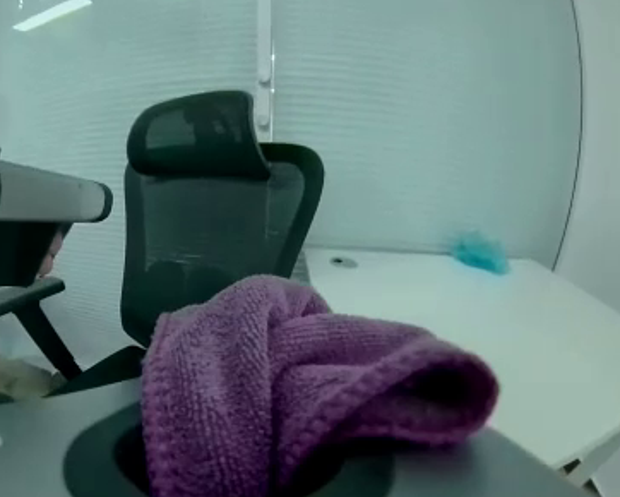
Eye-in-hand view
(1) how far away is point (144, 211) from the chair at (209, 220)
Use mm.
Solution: 201 mm
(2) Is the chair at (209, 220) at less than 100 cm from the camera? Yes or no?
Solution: Yes
